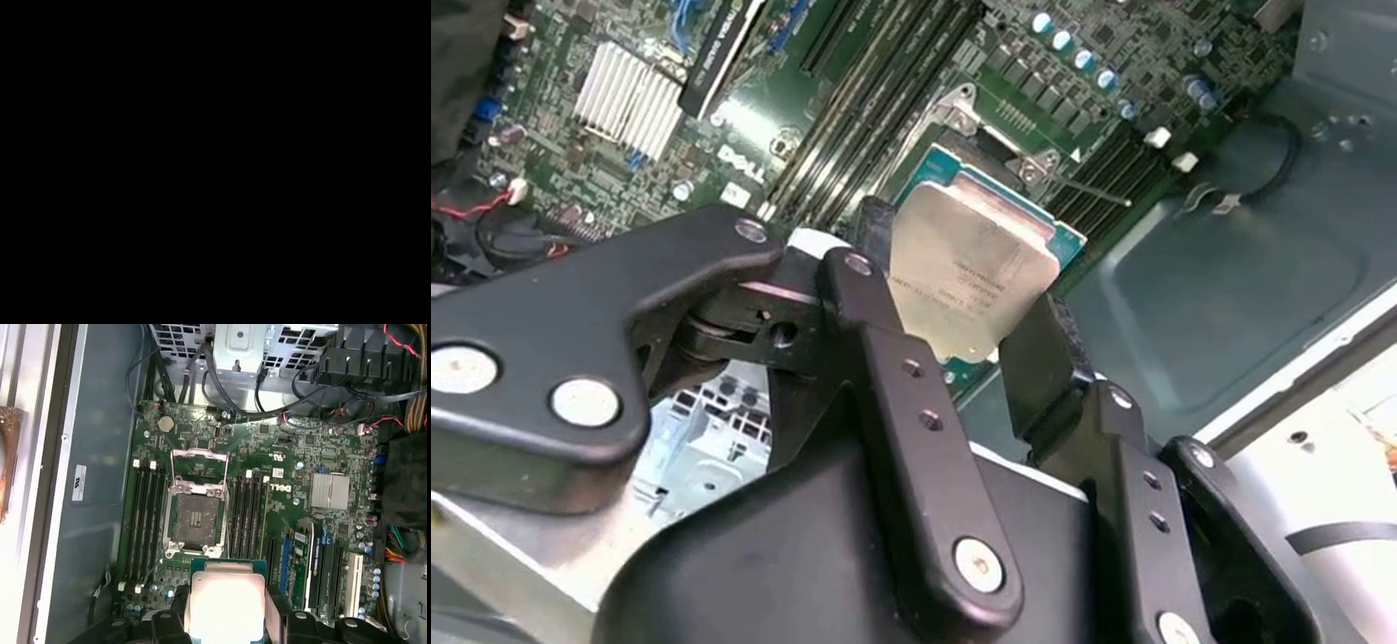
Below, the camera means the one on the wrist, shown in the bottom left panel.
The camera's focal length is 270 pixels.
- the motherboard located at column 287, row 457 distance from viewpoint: 13 inches
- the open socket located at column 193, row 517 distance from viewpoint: 13 inches
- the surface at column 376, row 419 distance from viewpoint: 13 inches
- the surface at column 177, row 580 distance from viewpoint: 13 inches
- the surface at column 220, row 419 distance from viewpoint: 13 inches
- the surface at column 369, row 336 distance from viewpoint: 10 inches
